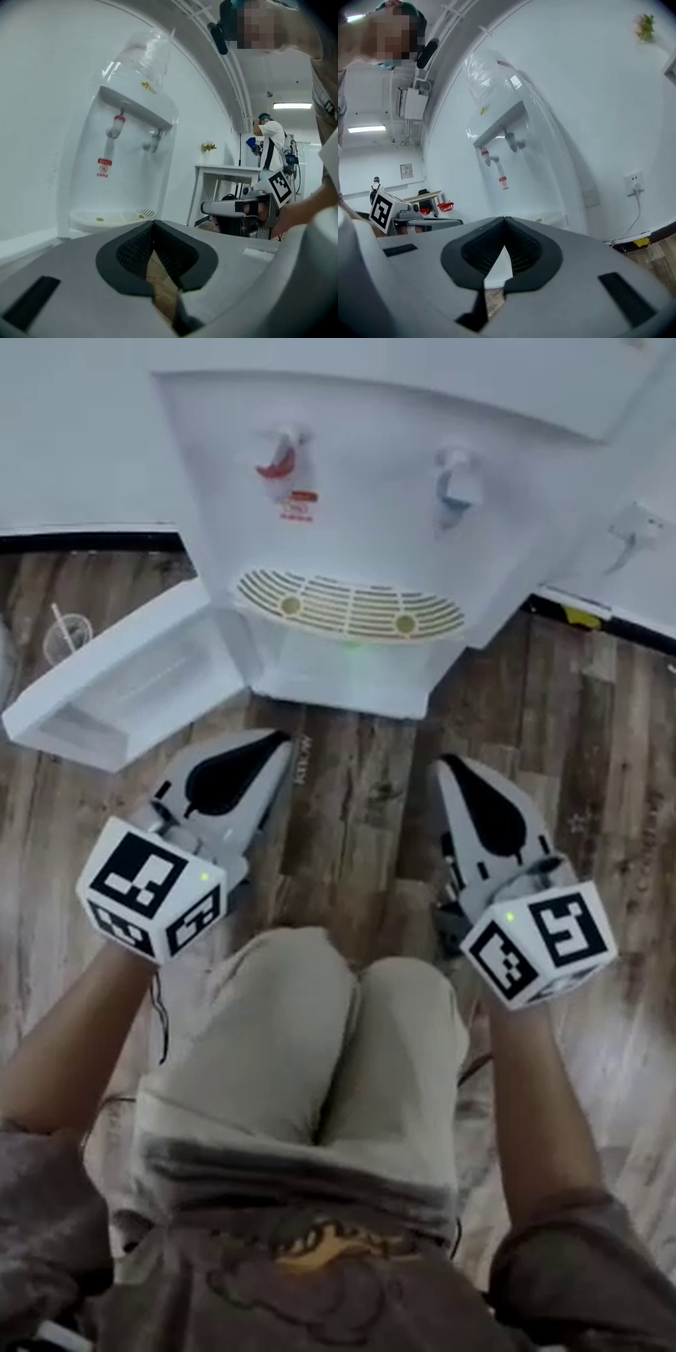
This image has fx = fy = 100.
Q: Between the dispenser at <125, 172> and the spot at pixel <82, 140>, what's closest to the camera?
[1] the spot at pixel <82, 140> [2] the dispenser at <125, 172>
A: [1]
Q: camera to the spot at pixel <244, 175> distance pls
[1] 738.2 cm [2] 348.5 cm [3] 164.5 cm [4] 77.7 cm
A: [4]
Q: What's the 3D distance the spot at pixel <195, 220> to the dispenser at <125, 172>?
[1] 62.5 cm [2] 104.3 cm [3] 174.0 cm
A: [2]
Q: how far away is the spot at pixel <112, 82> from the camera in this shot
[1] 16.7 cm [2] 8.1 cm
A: [1]
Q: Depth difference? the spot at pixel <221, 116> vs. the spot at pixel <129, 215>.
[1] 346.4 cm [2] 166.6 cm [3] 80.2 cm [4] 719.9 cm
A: [2]
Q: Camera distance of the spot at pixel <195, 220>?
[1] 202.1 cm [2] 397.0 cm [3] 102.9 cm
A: [3]
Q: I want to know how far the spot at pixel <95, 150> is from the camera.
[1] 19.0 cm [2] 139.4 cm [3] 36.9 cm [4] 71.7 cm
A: [1]
